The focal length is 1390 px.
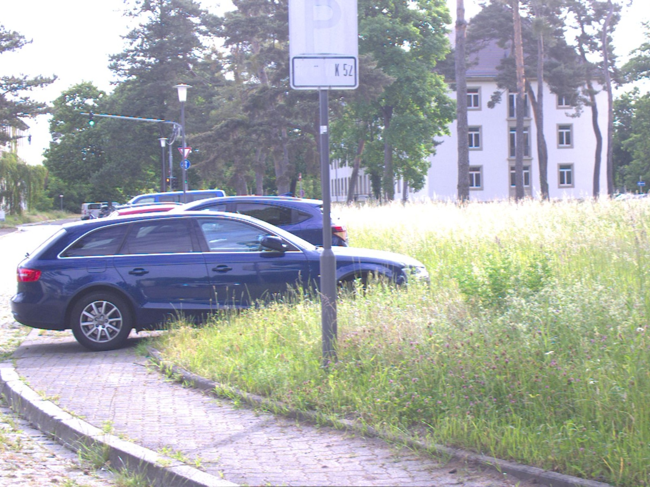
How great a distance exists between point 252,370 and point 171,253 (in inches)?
180

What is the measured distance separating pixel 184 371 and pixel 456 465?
4.42 m

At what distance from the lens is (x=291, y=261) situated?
14.9 meters

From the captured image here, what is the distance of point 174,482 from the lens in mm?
7594

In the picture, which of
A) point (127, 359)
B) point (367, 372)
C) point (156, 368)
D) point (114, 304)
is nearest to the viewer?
point (367, 372)

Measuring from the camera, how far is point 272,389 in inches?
396

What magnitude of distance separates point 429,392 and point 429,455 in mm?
861

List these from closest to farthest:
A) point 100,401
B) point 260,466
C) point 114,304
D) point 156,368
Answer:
point 260,466
point 100,401
point 156,368
point 114,304

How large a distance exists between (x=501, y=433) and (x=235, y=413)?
102 inches

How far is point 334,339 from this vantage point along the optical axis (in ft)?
34.7

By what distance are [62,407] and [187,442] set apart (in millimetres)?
1852

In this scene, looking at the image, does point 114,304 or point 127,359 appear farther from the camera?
point 114,304

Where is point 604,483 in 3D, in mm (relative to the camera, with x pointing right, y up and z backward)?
(1379, -1177, -6881)

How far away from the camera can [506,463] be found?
748cm

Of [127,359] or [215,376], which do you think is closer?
[215,376]

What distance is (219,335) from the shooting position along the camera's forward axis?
1295 cm

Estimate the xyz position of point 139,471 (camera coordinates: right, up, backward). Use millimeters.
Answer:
(-1066, -1306, -8027)

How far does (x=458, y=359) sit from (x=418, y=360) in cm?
41

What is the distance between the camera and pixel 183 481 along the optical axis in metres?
7.53

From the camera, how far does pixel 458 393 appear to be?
28.3 ft

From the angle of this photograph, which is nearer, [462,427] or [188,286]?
[462,427]

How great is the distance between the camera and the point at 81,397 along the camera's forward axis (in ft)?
35.4

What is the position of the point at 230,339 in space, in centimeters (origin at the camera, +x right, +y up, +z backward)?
(-82, -84, -1217)
